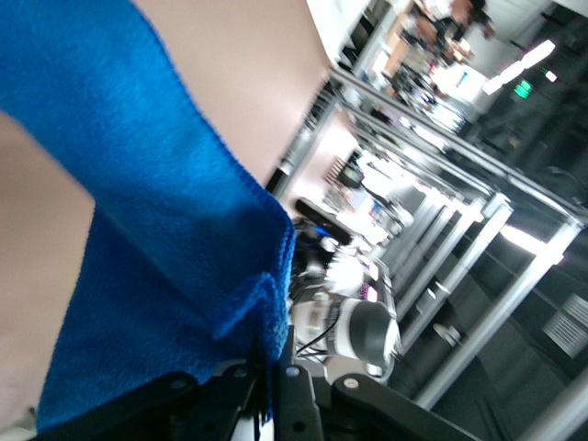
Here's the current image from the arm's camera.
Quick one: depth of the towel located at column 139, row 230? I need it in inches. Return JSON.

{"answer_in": 7.3}

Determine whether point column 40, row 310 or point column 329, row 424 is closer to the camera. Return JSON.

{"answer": "point column 329, row 424"}

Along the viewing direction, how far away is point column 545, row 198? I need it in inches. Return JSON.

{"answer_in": 51.4}

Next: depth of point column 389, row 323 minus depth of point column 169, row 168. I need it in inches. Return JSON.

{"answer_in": 13.9}

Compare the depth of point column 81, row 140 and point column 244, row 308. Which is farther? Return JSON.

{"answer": "point column 81, row 140"}

